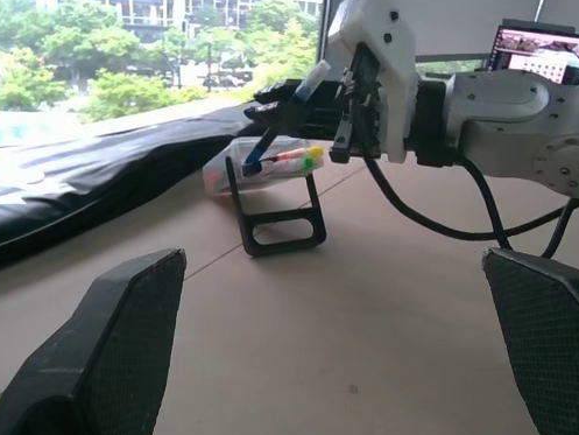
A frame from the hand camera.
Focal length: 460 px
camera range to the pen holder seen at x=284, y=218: 16 in
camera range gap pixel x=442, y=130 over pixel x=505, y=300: 8 in
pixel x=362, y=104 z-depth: 11 in
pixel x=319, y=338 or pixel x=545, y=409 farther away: Pixel x=319, y=338
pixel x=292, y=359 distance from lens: 11 in
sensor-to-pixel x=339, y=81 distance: 13 in
